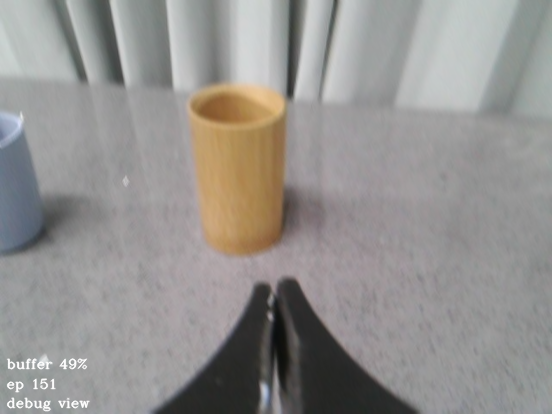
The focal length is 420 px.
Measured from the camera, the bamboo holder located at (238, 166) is 33 centimetres away.
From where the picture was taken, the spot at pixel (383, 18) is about 60 centimetres away.
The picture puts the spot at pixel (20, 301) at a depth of 34 centimetres.
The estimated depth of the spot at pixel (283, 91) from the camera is 68 centimetres.
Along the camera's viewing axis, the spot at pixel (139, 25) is 66 centimetres out.
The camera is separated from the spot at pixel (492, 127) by 60 centimetres.
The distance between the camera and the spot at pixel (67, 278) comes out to 36 centimetres.
